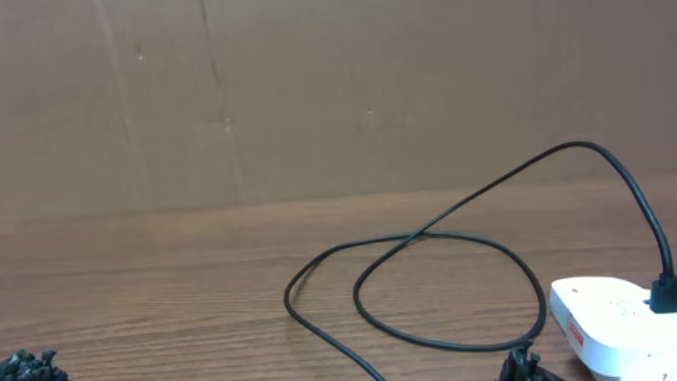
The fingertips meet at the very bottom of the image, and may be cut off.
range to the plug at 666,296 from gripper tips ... 28.1 cm
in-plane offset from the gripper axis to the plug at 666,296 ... right 22.5 cm; down 8.1 cm
